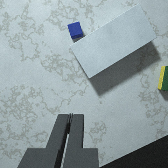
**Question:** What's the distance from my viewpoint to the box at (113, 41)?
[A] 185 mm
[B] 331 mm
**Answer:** B

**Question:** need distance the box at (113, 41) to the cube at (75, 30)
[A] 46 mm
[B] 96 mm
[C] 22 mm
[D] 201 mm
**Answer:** B

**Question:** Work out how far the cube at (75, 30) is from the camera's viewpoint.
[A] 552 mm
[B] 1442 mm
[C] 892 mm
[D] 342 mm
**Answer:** D

